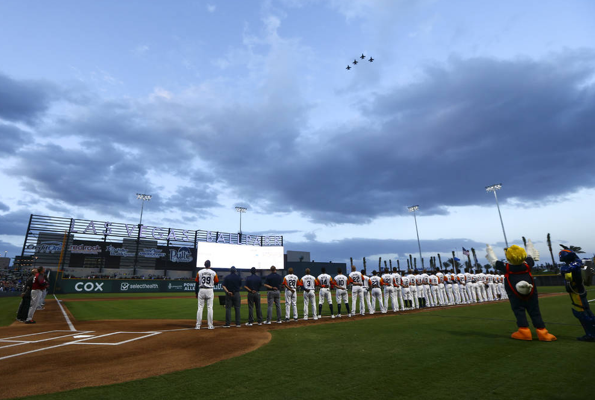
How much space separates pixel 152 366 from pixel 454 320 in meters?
9.51

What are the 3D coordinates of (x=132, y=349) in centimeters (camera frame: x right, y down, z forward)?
(-370, 337, 686)

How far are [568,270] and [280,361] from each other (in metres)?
6.90

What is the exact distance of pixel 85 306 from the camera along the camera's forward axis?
2056 cm

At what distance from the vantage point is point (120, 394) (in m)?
4.01

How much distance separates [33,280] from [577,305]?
17876 millimetres

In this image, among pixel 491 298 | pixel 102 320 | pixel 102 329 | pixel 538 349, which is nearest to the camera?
pixel 538 349

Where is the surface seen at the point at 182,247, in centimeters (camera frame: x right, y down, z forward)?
(-2184, 915, 5750)

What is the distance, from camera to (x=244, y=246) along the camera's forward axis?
5279cm

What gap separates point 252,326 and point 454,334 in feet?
21.2

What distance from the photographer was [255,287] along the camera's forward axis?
11.7 meters

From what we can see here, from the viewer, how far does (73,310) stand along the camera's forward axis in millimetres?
17666

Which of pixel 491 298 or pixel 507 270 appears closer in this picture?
pixel 507 270

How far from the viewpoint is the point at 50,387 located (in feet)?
14.4

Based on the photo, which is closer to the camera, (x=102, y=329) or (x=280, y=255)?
(x=102, y=329)

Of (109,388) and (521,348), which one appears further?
(521,348)

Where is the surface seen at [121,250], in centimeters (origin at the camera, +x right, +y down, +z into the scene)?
(-3094, 901, 5342)

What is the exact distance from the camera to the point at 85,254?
180ft

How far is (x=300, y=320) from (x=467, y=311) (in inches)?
301

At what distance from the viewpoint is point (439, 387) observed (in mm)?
3933

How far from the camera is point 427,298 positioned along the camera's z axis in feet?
62.6

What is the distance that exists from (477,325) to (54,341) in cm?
1183

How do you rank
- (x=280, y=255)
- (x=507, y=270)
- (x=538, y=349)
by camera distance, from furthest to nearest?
(x=280, y=255) > (x=507, y=270) > (x=538, y=349)
